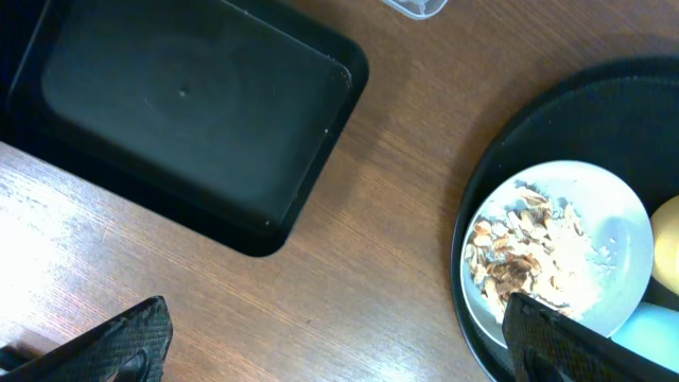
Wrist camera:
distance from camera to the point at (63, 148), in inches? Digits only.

11.7

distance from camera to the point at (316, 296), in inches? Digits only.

12.9

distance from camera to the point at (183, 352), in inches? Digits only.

12.8

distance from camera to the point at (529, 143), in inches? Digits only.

12.7

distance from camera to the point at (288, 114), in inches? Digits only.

12.1

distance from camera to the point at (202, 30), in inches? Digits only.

11.6

